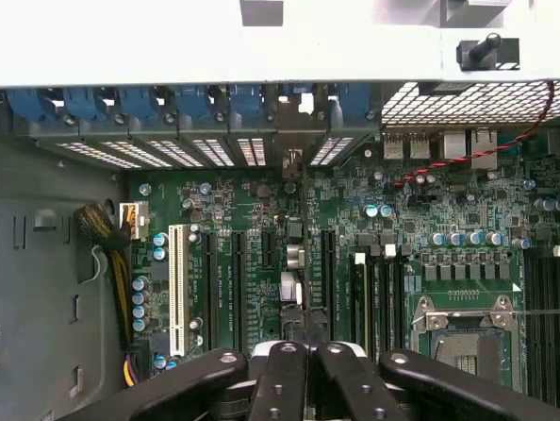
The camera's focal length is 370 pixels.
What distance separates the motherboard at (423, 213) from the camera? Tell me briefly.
Estimated at 0.259 meters.
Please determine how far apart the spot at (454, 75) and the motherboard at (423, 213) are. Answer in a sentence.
My estimate is 0.161 meters.
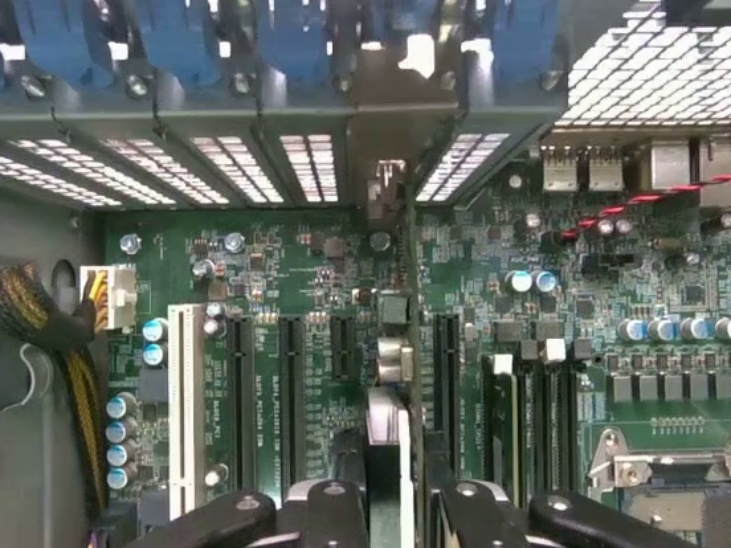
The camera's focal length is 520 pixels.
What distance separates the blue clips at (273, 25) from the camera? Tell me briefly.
Estimated at 0.089 meters.
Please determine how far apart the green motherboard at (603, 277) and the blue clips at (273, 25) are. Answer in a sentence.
My estimate is 0.173 meters.
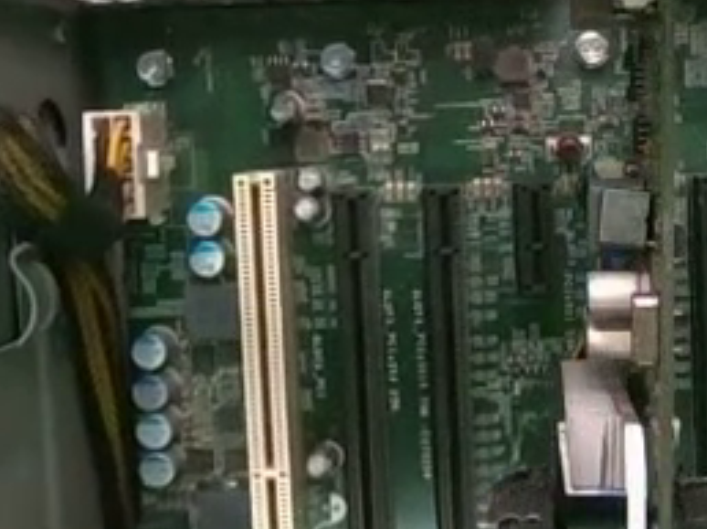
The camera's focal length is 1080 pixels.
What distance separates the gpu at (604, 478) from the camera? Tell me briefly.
Estimated at 0.137 meters.
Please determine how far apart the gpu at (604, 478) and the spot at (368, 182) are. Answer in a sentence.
My estimate is 0.126 meters.
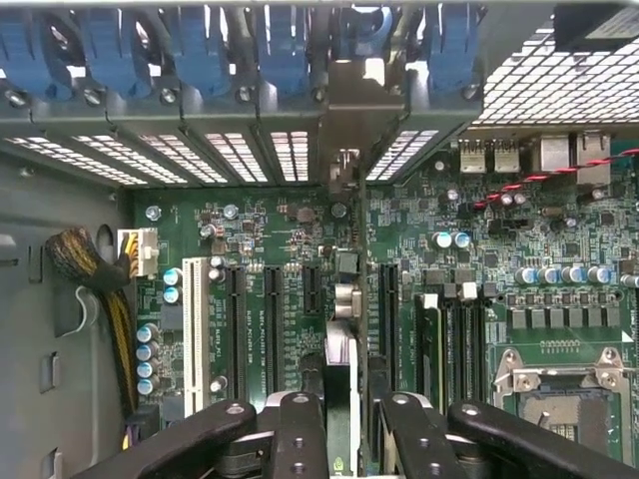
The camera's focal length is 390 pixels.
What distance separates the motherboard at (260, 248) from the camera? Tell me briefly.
Estimated at 0.212 meters.
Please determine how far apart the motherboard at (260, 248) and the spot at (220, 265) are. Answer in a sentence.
My estimate is 0.023 meters.
